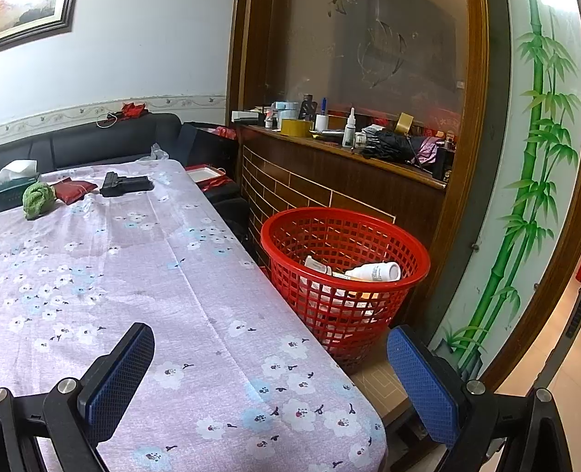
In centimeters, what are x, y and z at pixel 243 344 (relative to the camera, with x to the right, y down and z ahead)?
(-3.7, 8.7, 21.4)

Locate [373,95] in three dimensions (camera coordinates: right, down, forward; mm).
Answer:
(257, -428, 764)

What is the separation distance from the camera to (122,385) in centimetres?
7.1

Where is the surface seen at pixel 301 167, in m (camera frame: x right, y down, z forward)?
(0.035, -0.207, 0.833)

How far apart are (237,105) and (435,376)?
5.510ft

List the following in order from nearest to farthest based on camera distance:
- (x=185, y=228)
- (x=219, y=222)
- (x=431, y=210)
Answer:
(x=185, y=228), (x=219, y=222), (x=431, y=210)

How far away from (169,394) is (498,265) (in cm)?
66.3

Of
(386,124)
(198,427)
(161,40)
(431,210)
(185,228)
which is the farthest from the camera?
(161,40)

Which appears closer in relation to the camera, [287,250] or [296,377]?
[296,377]

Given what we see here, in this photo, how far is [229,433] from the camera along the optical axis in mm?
142

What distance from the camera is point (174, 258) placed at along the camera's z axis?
1.043 ft

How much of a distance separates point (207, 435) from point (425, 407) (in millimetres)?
135

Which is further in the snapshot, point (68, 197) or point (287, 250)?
point (68, 197)

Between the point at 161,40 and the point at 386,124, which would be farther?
the point at 161,40

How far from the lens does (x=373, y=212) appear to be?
65.5 centimetres

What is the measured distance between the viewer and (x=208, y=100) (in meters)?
1.689

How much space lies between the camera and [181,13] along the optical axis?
132.0 cm

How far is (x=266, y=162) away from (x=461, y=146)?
72.2cm

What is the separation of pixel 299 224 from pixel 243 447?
30.6cm

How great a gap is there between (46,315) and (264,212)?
929mm

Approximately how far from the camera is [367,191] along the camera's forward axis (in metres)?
0.653

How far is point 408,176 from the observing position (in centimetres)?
54.9

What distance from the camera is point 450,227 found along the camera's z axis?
49.3cm
